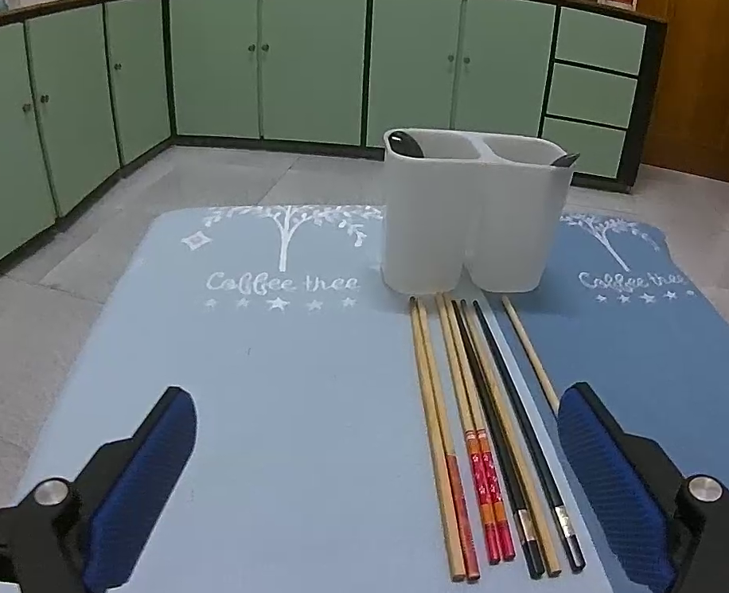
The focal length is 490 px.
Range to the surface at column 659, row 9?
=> The surface at column 659, row 9 has a depth from the camera of 178.4 centimeters.
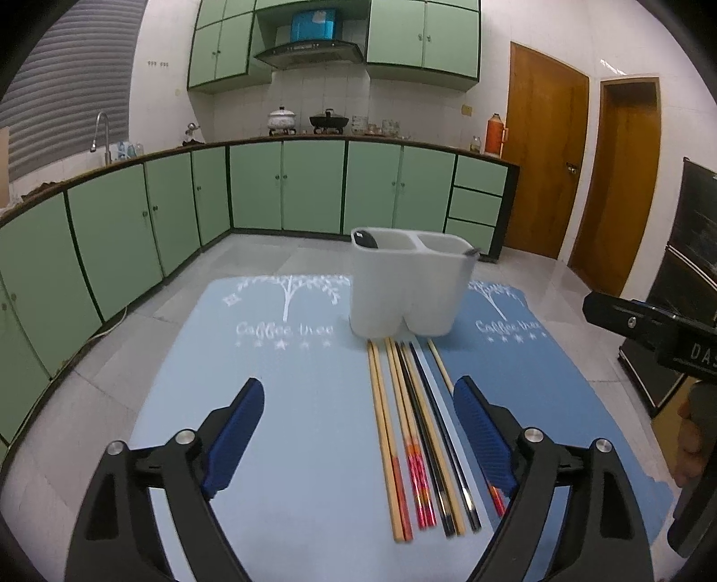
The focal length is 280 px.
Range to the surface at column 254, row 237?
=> The surface at column 254, row 237 has a depth from the camera of 200.9 centimeters.
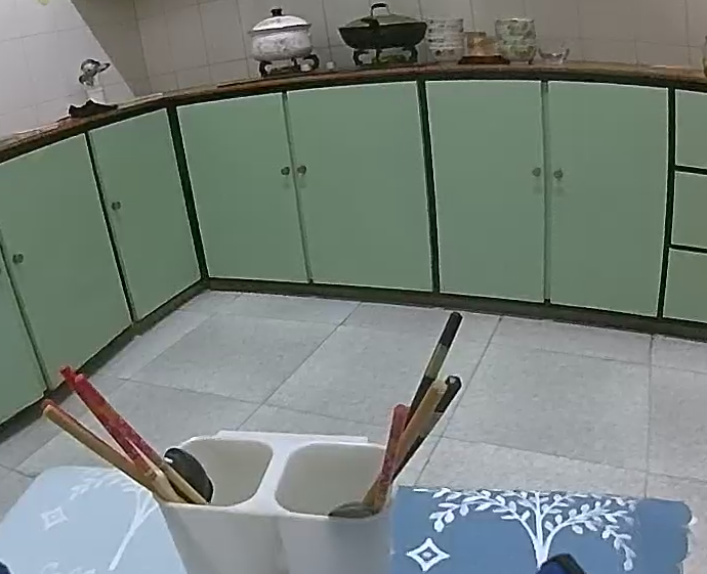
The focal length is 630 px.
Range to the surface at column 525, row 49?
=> The surface at column 525, row 49 has a depth from the camera of 174.1 centimeters.
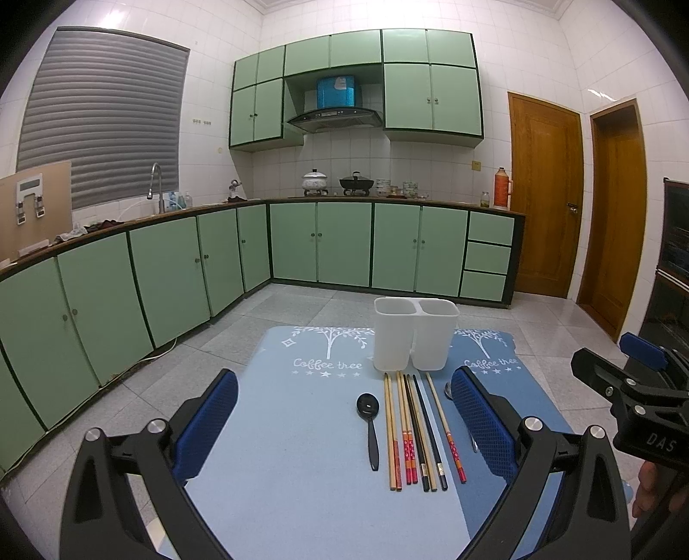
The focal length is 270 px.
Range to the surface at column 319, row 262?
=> The surface at column 319, row 262 has a depth from the camera of 223.3 centimeters.
